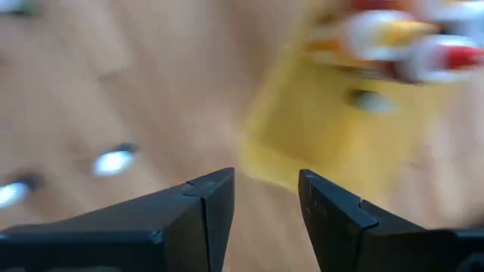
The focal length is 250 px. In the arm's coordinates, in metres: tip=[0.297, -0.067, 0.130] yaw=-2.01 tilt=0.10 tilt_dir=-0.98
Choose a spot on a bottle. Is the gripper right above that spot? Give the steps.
Bottle: at (372, 37)
Going straight down, the gripper lands at: (250, 116)
Gap right in the picture ~ 0.065 m
Gap up in the picture ~ 0.065 m
Picture right, in the arm's axes = (cos(yaw), sin(yaw)) = (cos(-2.01), sin(-2.01)) = (-0.425, -0.905)
Picture up, in the arm's axes = (-sin(yaw), cos(yaw)) = (0.905, -0.425)
Move = gap right * picture right + gap up * picture up = 0.065 * (-0.425, -0.905) + 0.065 * (0.905, -0.425) = (0.031, -0.086) m
New position = tip + move = (0.297, -0.067) + (0.031, -0.086) = (0.328, -0.153) m
Length of the move = sqrt(0.031**2 + (-0.086)**2) = 0.091 m
Lined up (within 0.02 m)? 0.091 >= 0.02, so no
